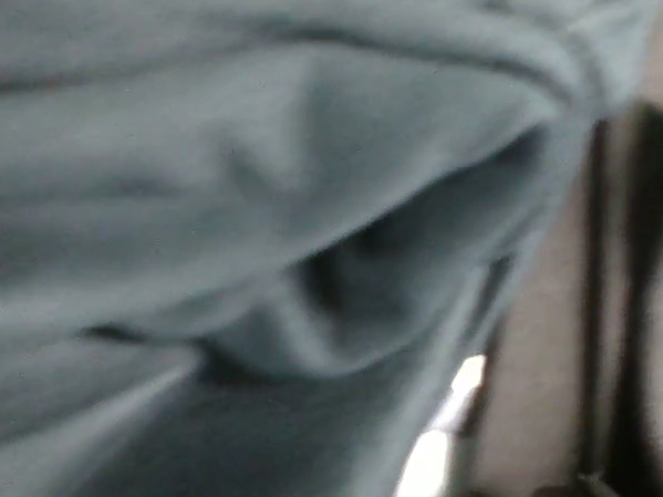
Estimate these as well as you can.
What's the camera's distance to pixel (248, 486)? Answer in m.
0.097 metres.
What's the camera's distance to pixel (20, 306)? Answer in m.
0.078 metres.
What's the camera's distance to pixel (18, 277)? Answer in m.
0.079 metres.
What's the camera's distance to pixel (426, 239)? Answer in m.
0.094 metres.
